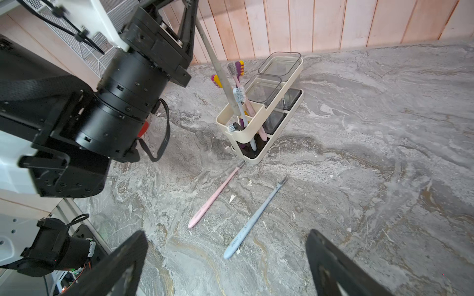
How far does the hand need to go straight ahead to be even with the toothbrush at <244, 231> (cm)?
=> About 14.9 cm
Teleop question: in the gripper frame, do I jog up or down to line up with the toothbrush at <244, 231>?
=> Down
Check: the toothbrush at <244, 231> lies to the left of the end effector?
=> Nope
